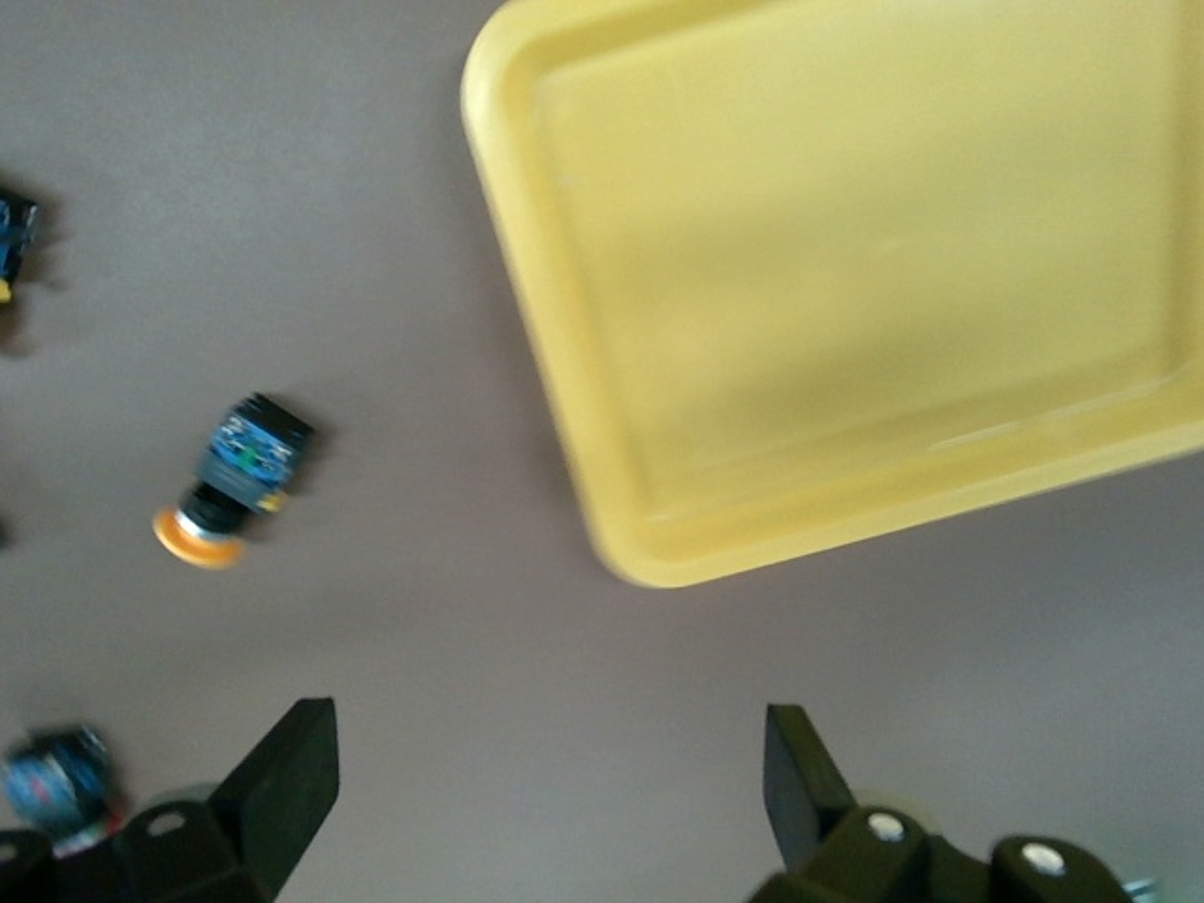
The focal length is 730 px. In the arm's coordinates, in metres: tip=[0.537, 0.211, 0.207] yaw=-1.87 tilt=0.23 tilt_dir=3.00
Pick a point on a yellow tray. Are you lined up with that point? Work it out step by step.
Yellow tray: at (855, 258)
Spot straight below the gripper: (564, 452)
Error right in the image ≈ 0.138 m
Error up in the image ≈ 0.082 m
Image right, in the arm's axes = (cos(yaw), sin(yaw)) = (cos(-1.87), sin(-1.87)) = (-0.295, -0.956)
Image up, in the arm's axes = (-sin(yaw), cos(yaw)) = (0.956, -0.295)
Move = error right × image right + error up × image up = 0.138 × (-0.295, -0.956) + 0.082 × (0.956, -0.295) = (0.038, -0.156) m
New position = tip + move = (0.537, 0.211) + (0.038, -0.156) = (0.575, 0.055) m
Length of the move = √(0.038² + (-0.156)²) = 0.161 m
Lined up (within 0.02 m)? 0.161 ≥ 0.02, so no
